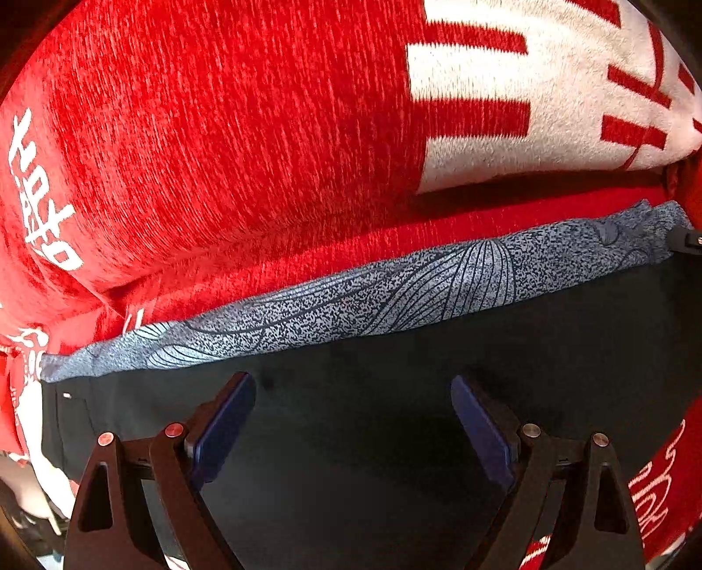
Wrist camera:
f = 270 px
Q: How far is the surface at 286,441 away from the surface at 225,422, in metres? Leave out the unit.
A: 0.040
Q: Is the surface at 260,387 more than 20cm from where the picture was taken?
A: No
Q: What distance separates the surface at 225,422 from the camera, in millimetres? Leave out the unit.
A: 85
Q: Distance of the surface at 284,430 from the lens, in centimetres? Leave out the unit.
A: 11.6
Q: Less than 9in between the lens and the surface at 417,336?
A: Yes
